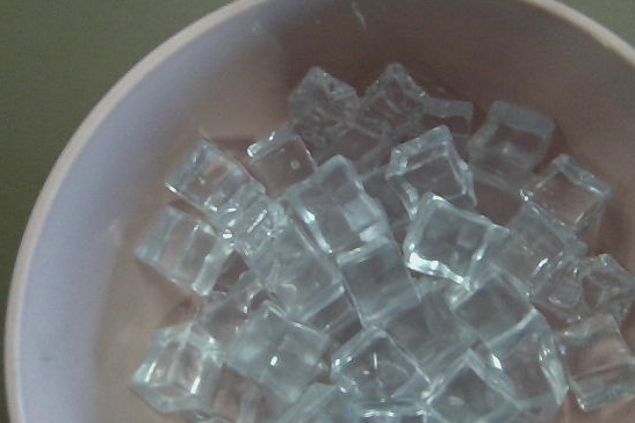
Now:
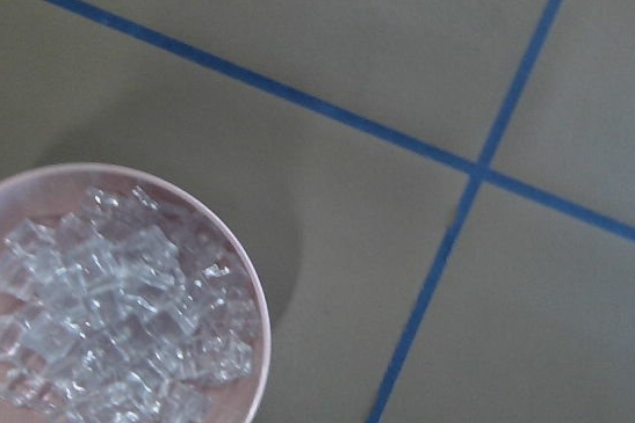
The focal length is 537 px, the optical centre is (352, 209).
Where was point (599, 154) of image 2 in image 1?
out of view
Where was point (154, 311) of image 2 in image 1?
[466, 283]
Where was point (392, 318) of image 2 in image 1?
out of view
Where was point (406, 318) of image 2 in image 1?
out of view
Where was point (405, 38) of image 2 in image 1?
out of view
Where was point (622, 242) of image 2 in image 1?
out of view
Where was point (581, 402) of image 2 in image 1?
out of view
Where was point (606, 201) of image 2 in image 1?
out of view
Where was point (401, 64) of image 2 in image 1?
out of view
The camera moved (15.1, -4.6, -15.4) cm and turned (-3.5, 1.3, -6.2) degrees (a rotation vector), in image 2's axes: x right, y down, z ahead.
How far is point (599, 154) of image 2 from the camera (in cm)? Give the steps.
Same point in image 1: out of view, so can't triangulate
Depth ≈ 39.8 cm
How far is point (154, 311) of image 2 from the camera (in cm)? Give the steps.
Same point in image 1: (466, 283)
Lens distortion: small
With the camera's turn undone = (466, 283) rotated by (3.5, -1.3, 6.2) degrees = (446, 261)
Parallax in x = 446 − 154 = 292 px
Pixels from centre = 446 − 352 = 94 px
Depth = (focal length × move right − pixels from centre × move ahead) ÷ parallax = (537 × 15.1 − 94 × (-15.4)) ÷ 292 = (8108.7 − (-1447.6)) ÷ 292 = 9556.3 ÷ 292 = 32.7 cm
